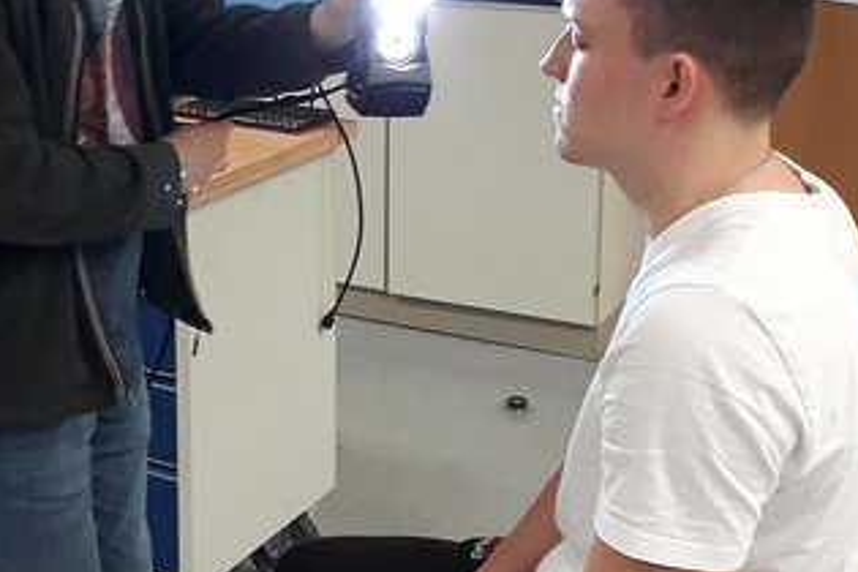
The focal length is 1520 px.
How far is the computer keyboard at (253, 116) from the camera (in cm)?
229.5
